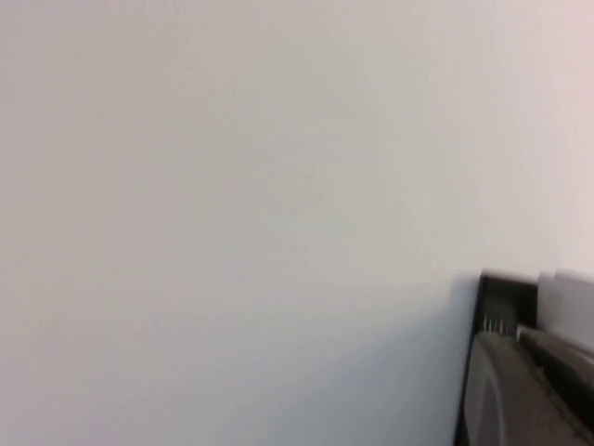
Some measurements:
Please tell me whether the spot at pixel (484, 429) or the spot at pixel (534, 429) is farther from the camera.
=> The spot at pixel (484, 429).
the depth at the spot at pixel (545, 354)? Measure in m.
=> Roughly 0.10 metres.
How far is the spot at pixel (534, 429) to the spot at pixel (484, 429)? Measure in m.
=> Roughly 0.03 metres.
